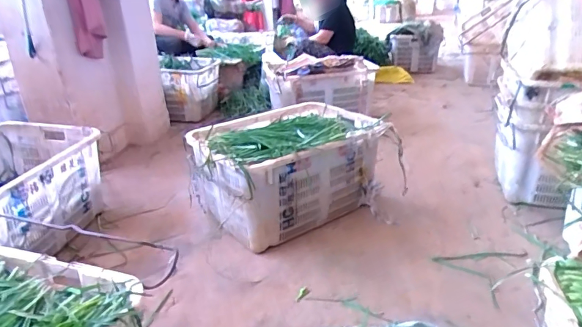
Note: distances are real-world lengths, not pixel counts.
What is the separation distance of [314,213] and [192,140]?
48.7 cm

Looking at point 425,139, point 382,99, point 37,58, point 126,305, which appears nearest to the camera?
point 126,305

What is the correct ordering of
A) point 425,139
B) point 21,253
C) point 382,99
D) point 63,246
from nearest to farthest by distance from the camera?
point 21,253, point 63,246, point 425,139, point 382,99

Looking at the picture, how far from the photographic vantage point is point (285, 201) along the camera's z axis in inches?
52.75

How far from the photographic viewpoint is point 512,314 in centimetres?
110.6

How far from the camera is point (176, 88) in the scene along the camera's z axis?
2.392m

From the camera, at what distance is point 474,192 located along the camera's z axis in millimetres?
1676

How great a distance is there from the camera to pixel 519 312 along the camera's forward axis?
3.618 ft

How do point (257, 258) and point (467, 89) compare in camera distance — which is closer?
point (257, 258)

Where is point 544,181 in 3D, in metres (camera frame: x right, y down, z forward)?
(0.878, 0.062, 1.466)

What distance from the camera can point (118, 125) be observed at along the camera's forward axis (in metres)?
2.059

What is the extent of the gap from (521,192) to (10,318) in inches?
60.87

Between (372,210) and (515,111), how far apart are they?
0.585 metres

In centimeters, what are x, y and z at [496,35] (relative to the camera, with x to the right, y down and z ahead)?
(122.5, -76.3, 252.0)

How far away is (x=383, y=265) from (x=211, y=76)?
1.497 meters

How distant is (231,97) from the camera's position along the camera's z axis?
262.6 centimetres

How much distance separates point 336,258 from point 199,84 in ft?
4.535

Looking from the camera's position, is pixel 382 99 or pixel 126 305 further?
pixel 382 99

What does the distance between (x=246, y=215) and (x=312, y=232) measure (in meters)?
0.277

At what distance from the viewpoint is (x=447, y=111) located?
239.8 centimetres

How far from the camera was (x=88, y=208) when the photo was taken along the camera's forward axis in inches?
60.34

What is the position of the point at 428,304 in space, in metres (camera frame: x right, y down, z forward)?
(0.377, 0.385, 1.157)

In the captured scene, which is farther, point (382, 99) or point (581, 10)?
point (382, 99)
